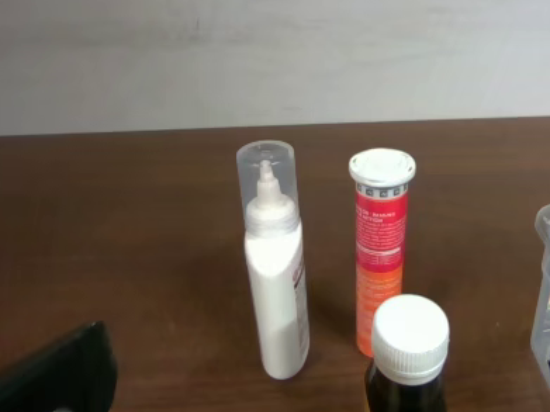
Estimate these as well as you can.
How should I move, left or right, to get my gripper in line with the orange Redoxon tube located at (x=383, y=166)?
right
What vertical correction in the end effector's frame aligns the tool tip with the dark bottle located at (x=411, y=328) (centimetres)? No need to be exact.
down by 6 centimetres
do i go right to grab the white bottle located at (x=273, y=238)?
nope
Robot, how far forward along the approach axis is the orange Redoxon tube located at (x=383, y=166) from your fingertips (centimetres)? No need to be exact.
around 14 centimetres
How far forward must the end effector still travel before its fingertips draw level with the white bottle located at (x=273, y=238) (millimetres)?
around 135 millimetres
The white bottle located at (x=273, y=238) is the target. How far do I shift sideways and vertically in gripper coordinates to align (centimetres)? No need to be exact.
left by 3 centimetres and down by 6 centimetres
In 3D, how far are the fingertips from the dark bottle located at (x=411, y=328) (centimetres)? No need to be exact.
around 9 centimetres
